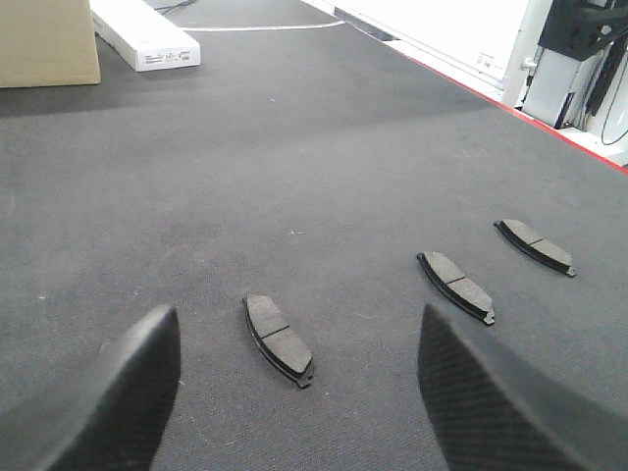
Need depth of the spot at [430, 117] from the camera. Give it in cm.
Approx. 95.0 cm
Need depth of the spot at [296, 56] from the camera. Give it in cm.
Approx. 118.3 cm
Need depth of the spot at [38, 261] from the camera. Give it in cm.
Approx. 51.8 cm
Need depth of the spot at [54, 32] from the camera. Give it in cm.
Approx. 83.7 cm
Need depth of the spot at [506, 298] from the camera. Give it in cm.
Approx. 54.2 cm
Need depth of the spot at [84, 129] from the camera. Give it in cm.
Approx. 76.8 cm
